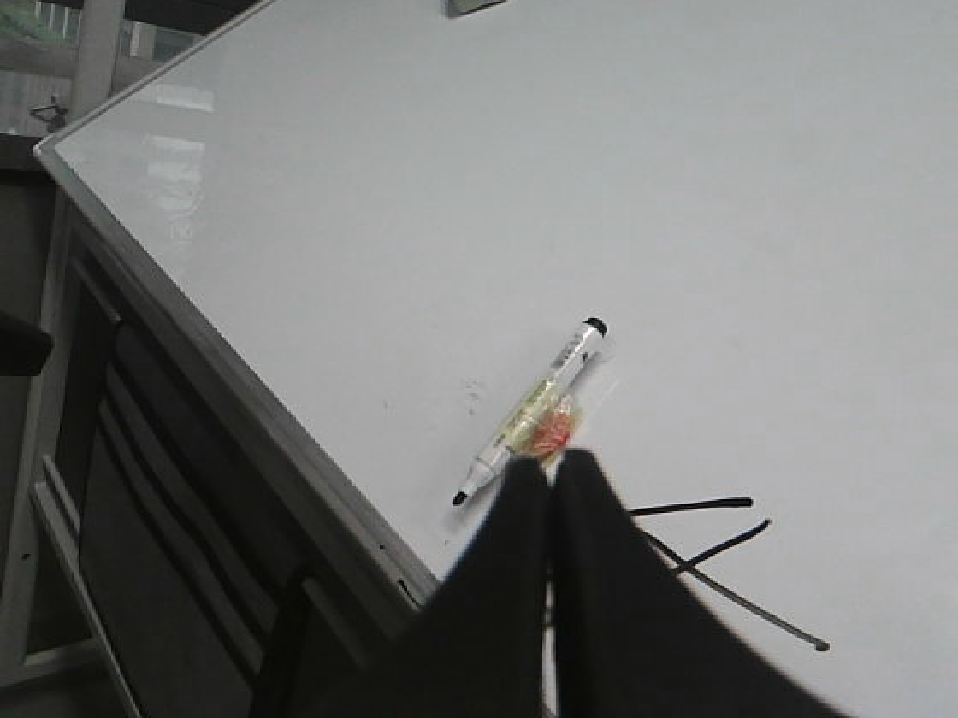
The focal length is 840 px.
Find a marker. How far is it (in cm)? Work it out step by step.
Pixel: (510, 443)
Edge pixels: (466, 499), (602, 321)
Size in pixels = √((602 − 466)² + (499 − 321)²) = 224 px
Physical size ≈ 12.4 cm
Depth = focal length × physical size ÷ size in pixels = 840 × 12.4 ÷ 224 = 46.5 cm
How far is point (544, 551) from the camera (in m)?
0.088
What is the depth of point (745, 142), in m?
0.574
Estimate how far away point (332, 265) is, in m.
0.619
